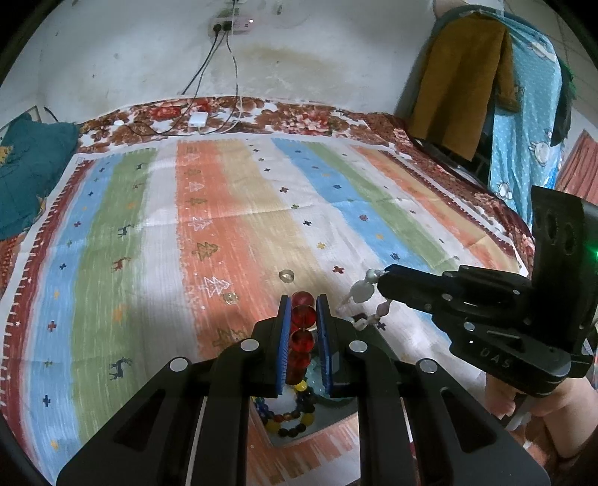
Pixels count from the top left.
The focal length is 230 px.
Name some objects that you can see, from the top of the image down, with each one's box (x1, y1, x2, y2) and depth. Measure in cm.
- red floral blanket: [0, 97, 534, 296], 60.2 cm
- white power adapter: [188, 112, 209, 127], 72.4 cm
- metal ring: [278, 269, 295, 283], 33.0 cm
- multicolored bead bracelet: [254, 381, 316, 438], 20.1 cm

